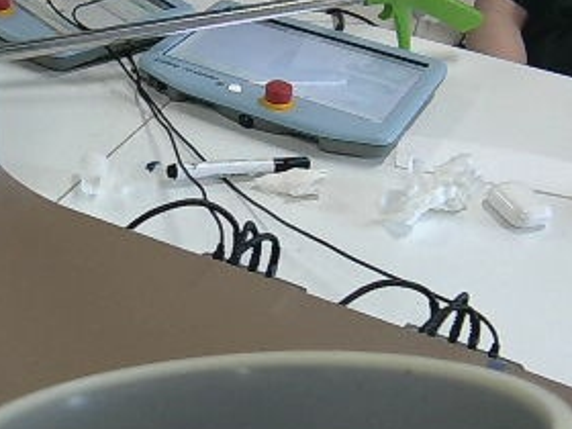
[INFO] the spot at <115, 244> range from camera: 64 cm
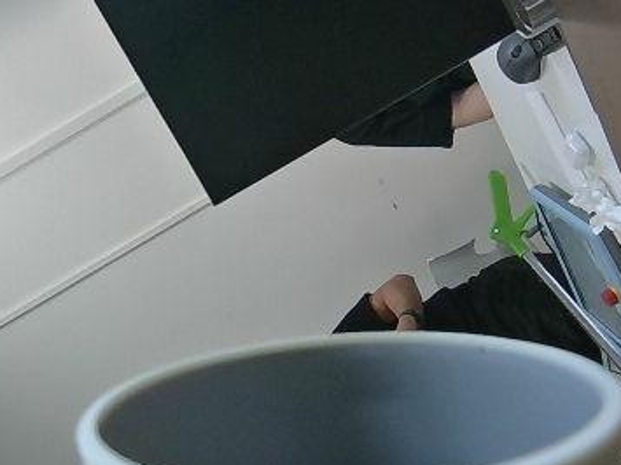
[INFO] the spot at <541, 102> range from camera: 121 cm
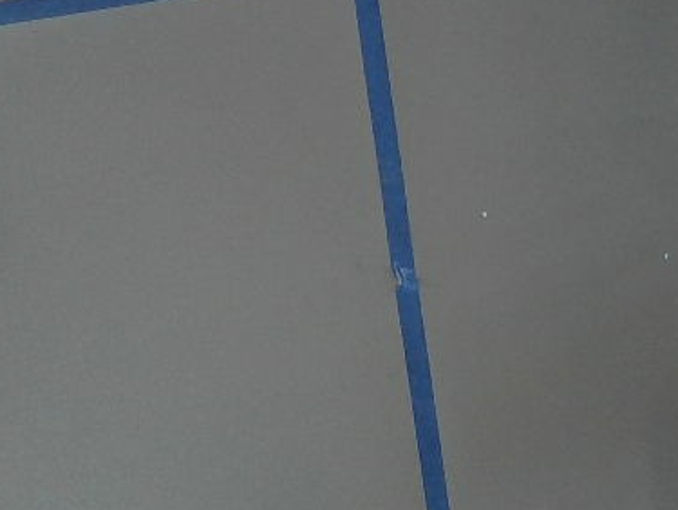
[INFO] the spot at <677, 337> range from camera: 36 cm
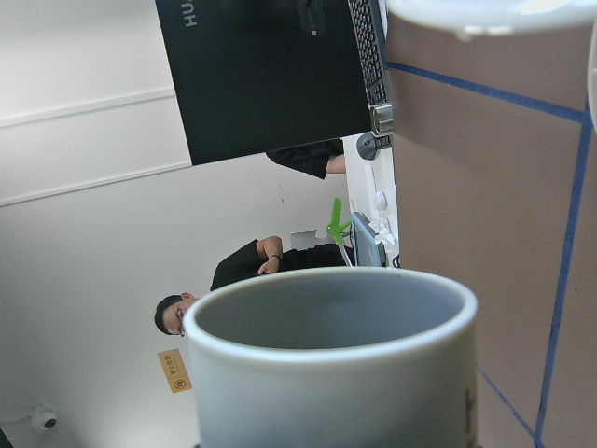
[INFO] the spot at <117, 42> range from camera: 234 cm
